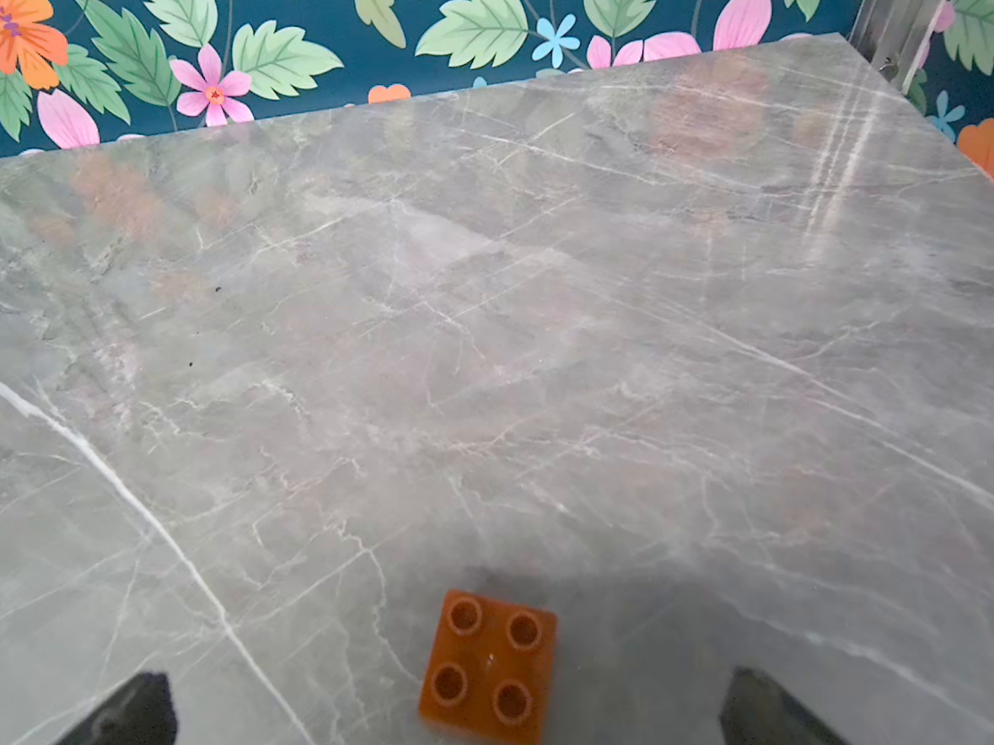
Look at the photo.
Operator: I'm about to grab the orange brick at 486,686. How wide is it? Reply in plain English.
Robot: Best guess: 3.2 cm.
Operator: Please tell me the depth of the orange brick at 486,686 as seen from the camera. Reply in plain English.
Robot: It's roughly 14.7 cm from the lens.
